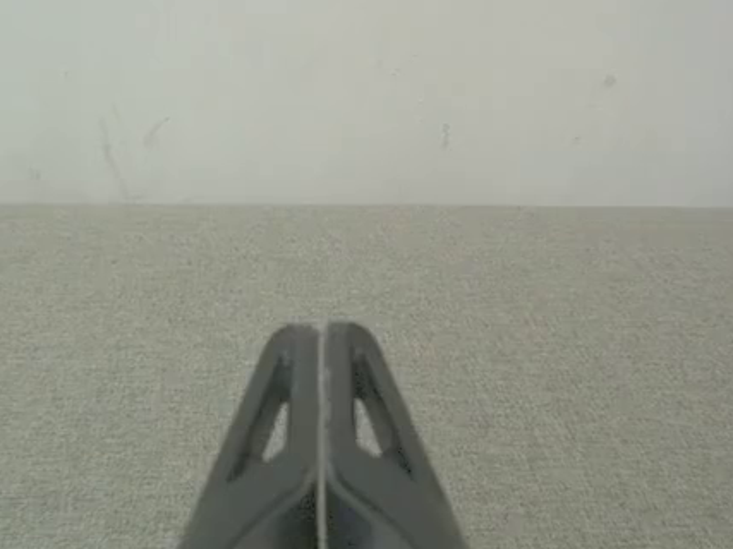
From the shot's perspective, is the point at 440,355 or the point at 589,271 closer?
the point at 440,355

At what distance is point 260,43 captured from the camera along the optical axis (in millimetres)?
620

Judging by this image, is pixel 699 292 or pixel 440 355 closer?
pixel 440 355

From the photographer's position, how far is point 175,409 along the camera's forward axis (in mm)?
323

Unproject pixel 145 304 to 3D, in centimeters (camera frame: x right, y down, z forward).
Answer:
(-10.3, 1.4, 39.2)

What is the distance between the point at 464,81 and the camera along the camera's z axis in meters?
0.651

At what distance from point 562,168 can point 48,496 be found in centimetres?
51.9

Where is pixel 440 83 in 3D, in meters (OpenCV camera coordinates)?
(0.056, -0.147, 0.649)

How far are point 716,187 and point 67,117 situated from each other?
0.530 meters

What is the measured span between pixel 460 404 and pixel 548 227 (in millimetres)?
186

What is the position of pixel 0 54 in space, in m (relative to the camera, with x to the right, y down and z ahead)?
(-0.269, -0.161, 0.608)

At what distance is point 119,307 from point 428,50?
344 millimetres

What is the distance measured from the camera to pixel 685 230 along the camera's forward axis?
488 millimetres

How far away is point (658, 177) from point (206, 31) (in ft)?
1.270

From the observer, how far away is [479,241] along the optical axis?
46.5 centimetres

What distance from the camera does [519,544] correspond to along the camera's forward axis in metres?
0.275

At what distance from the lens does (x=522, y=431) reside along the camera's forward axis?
1.045 ft

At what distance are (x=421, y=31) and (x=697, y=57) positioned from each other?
22.0 centimetres

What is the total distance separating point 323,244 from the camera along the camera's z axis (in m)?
0.455

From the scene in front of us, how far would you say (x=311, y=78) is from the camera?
63.8 cm
